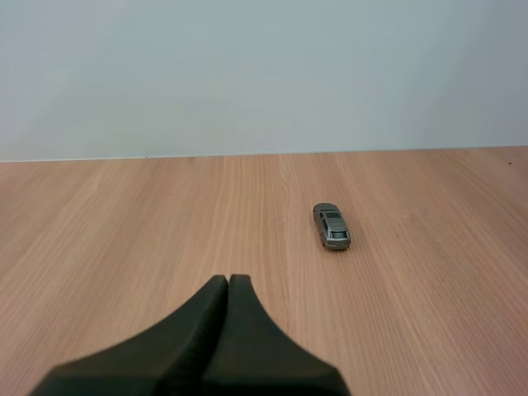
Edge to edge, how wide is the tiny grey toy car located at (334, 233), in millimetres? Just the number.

27

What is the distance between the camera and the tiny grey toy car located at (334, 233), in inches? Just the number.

12.0

